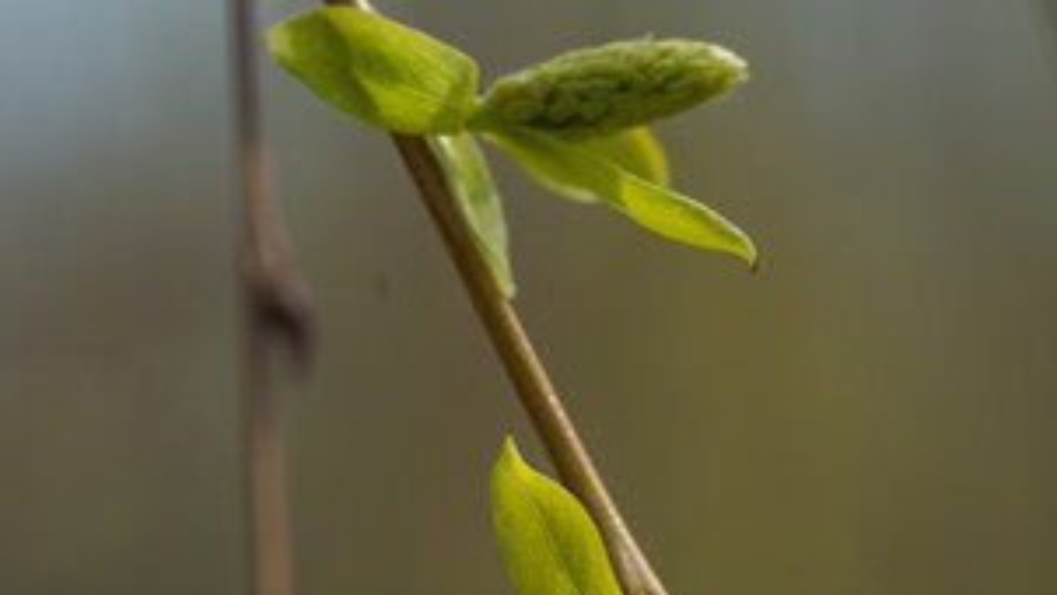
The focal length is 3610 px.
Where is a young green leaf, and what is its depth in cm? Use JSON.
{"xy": [624, 190], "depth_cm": 17.5}
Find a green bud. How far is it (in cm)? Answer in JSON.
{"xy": [614, 85], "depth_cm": 16.9}
